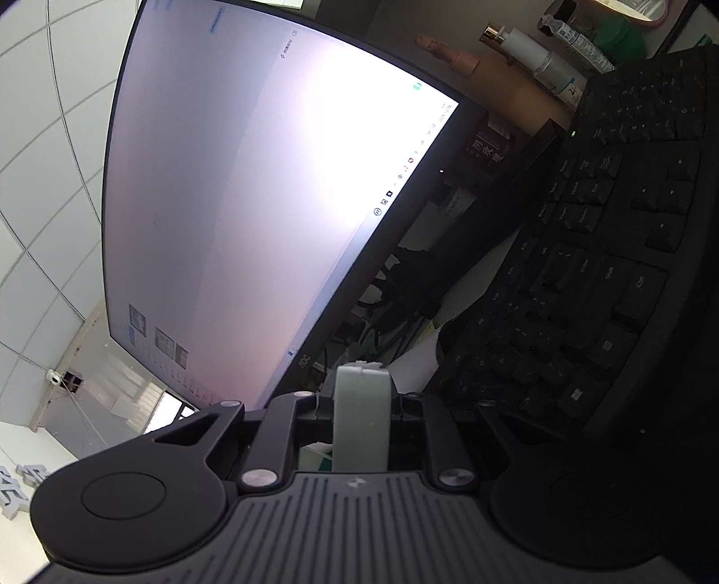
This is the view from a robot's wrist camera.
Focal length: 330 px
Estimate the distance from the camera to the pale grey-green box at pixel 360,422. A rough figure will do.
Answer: 9 cm, roughly.
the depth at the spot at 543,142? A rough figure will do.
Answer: About 23 cm from the camera.
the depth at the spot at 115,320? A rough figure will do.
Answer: It's about 48 cm away.
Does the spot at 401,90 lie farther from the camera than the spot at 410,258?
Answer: no
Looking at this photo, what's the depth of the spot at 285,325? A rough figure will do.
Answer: Close to 34 cm.
